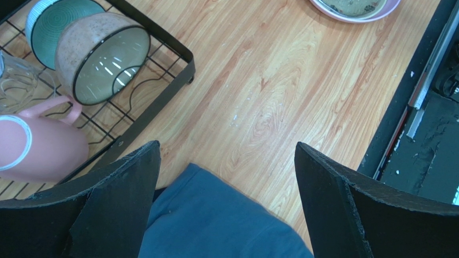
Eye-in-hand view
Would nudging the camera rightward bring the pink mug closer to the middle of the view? No
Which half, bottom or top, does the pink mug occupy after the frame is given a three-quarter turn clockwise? Bottom
